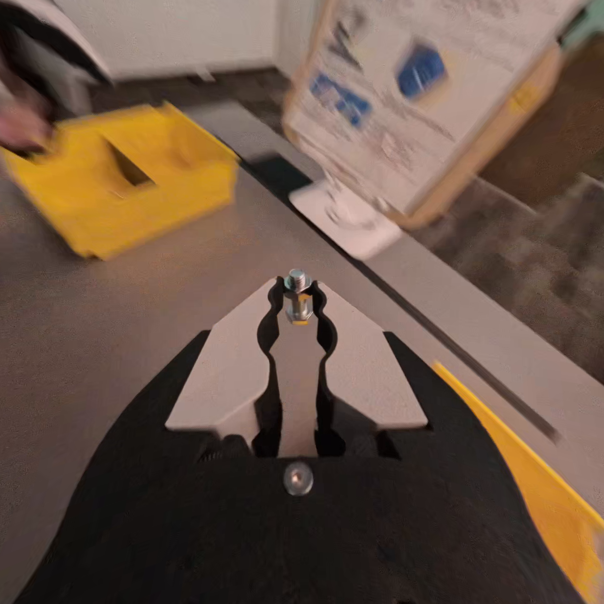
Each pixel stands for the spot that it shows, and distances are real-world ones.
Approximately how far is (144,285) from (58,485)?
0.262 metres

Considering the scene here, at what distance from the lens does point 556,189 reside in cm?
194.7

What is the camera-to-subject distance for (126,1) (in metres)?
1.918

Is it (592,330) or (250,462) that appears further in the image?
(592,330)

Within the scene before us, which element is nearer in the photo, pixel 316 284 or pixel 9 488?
pixel 316 284

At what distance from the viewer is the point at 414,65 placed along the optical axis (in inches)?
12.92

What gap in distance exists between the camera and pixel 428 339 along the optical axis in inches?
17.46

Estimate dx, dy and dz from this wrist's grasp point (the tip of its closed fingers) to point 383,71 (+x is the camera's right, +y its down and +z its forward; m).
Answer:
(0.114, -0.306, 0.200)

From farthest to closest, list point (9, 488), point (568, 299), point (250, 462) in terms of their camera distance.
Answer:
1. point (568, 299)
2. point (9, 488)
3. point (250, 462)

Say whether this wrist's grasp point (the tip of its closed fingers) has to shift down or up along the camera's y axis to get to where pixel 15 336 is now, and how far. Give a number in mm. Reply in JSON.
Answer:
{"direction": "down", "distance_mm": 61}

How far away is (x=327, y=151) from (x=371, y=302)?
0.272 m

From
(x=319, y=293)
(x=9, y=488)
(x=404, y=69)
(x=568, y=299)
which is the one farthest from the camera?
(x=568, y=299)

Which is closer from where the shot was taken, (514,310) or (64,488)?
(64,488)

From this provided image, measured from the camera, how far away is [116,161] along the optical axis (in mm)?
498

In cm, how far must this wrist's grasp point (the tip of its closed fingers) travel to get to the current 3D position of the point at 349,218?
45.8

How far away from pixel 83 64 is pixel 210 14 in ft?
10.898

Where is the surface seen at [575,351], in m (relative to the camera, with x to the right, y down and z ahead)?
(1.508, 0.275, 1.398)

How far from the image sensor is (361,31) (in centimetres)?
35.5

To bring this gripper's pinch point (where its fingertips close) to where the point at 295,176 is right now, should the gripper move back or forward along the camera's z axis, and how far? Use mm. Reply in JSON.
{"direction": "forward", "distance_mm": 483}

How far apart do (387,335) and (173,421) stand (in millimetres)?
72

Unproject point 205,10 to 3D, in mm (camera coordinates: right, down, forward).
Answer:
(-851, -2572, 2236)

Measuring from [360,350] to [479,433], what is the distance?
3.6 cm

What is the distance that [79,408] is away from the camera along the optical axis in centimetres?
30.8

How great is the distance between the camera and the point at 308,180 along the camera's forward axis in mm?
635

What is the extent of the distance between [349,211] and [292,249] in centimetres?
17.7

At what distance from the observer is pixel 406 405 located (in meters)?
0.067

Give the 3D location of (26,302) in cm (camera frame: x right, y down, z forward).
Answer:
(-39.5, 0.0, 36.4)
